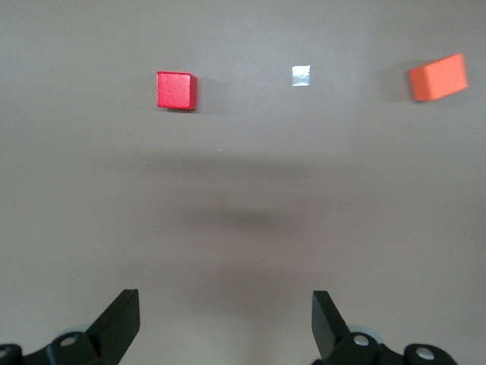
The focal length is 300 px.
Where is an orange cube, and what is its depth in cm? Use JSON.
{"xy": [437, 79], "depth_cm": 41.1}
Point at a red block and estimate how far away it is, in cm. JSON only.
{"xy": [176, 87], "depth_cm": 42.4}
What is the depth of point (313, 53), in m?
0.443
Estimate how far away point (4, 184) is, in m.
0.511
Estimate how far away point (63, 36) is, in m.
0.443
